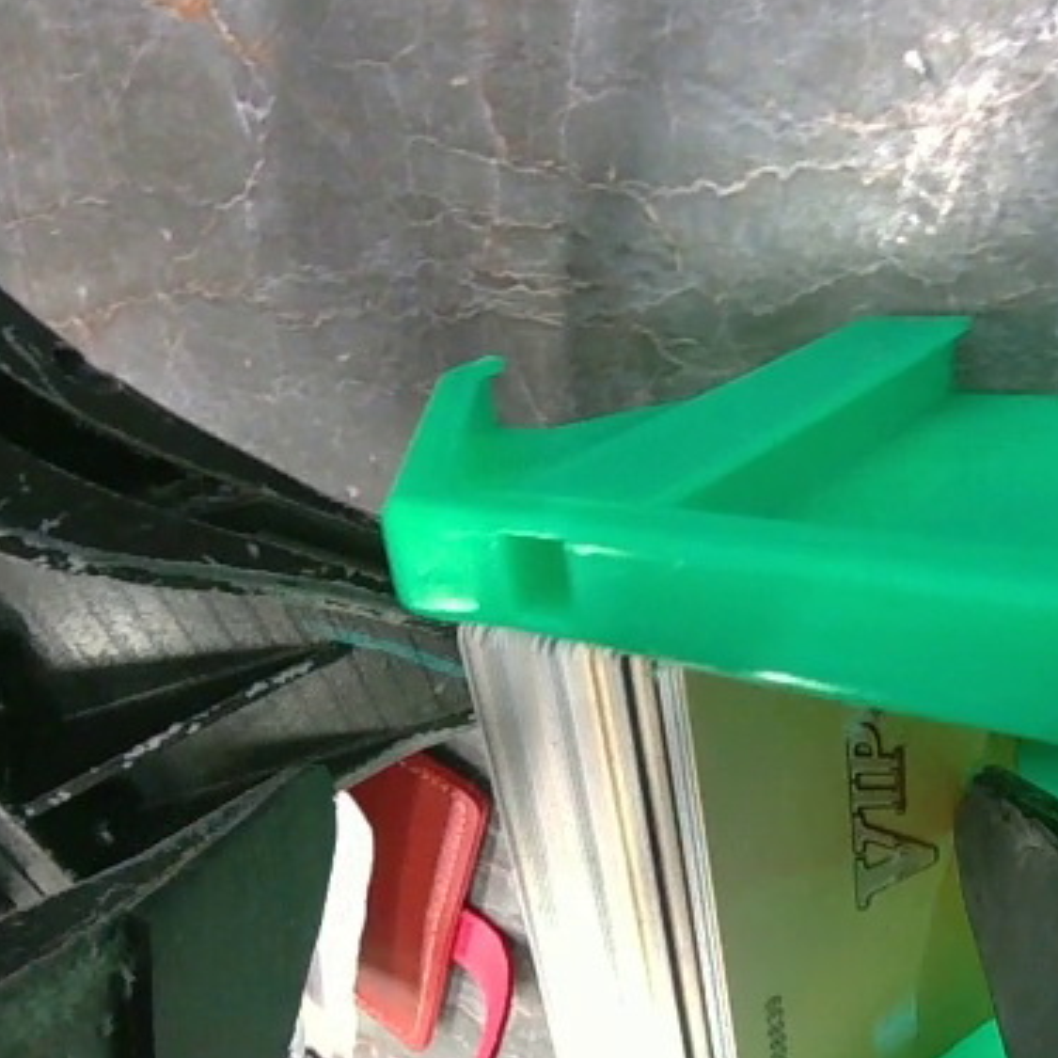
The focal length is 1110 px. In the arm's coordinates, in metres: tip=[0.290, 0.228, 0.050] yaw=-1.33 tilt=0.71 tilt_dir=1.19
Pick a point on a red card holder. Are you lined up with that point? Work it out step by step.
Red card holder: pixel (430, 816)
Spot straight below the gripper: (639, 789)
Offset right in the image ≈ -0.079 m
Offset up in the image ≈ -0.058 m
Image right, in the arm's axes = (cos(yaw), sin(yaw)) = (cos(-1.33), sin(-1.33)) = (0.238, -0.971)
Image up, in the arm's axes = (-sin(yaw), cos(yaw)) = (0.971, 0.238)
Move = offset right × image right + offset up × image up = -0.079 × (0.238, -0.971) + (-0.058) × (0.971, 0.238) = (-0.075, 0.063) m
Goal = tip + move = (0.290, 0.228) + (-0.075, 0.063) = (0.215, 0.291) m
Length of the move = √((-0.075)² + 0.063²) = 0.098 m
Lined up (within 0.02 m)? 0.098 ≥ 0.02, so no
